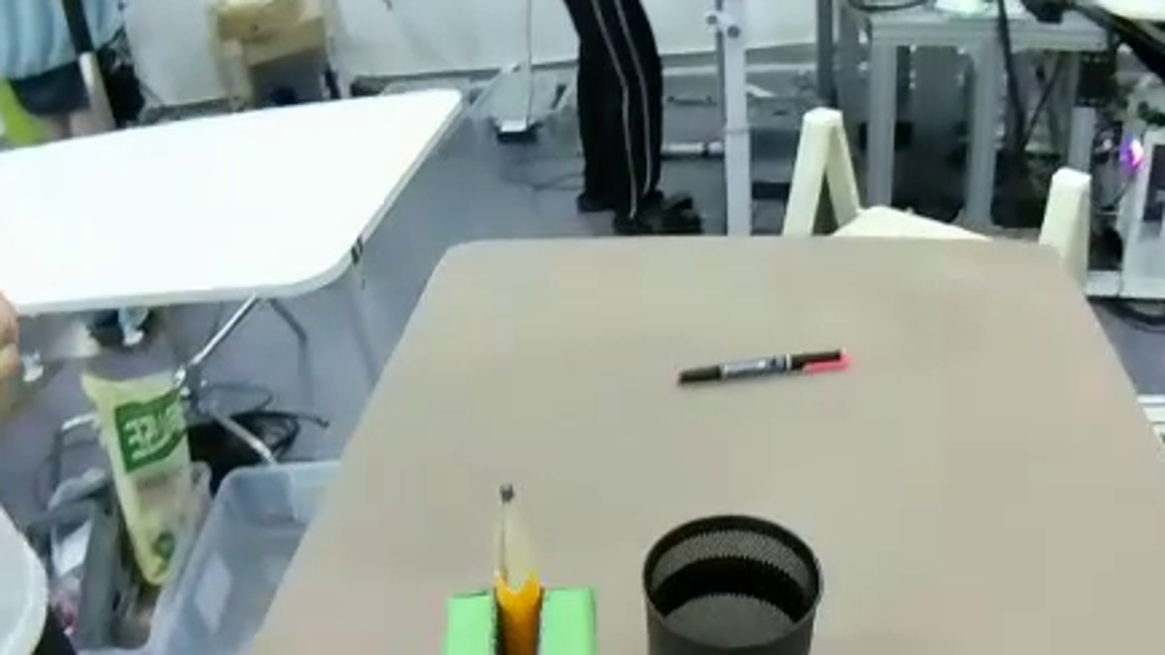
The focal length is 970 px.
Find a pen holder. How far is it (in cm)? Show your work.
Location: (731, 583)
Edge pixels: (648, 641), (809, 641)
Apparent size = 809 - 648 = 161 px
Actual size: about 7.3 cm
Distance from the camera = focal length * actual size / apparent size = 970 * 7.3 / 161 = 44.0 cm
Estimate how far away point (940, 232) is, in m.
1.314
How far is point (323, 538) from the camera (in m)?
0.636
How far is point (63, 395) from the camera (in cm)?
263.1
